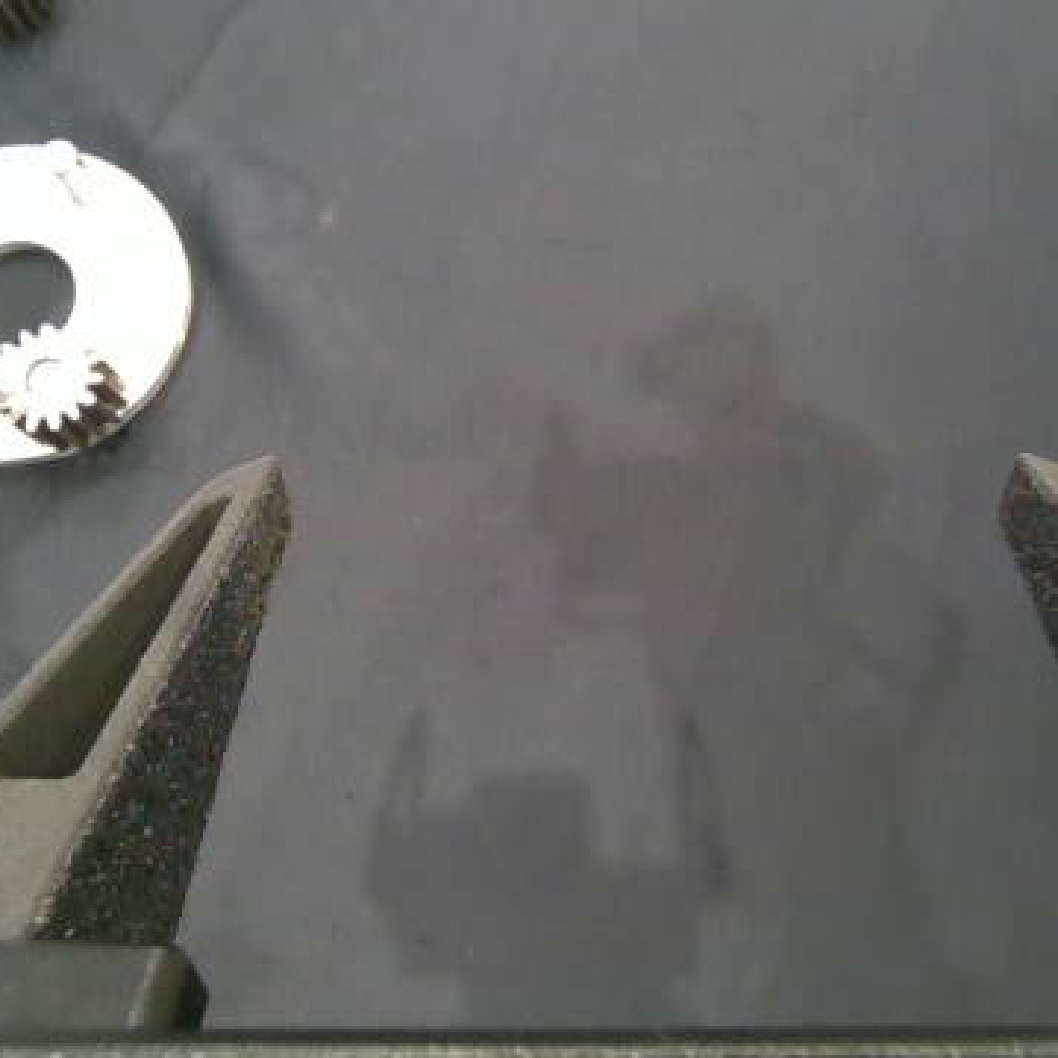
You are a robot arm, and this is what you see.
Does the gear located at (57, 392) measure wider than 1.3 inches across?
Yes.
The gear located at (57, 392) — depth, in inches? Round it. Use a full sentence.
From where the picture was taken, the gear located at (57, 392) is about 14 inches away.
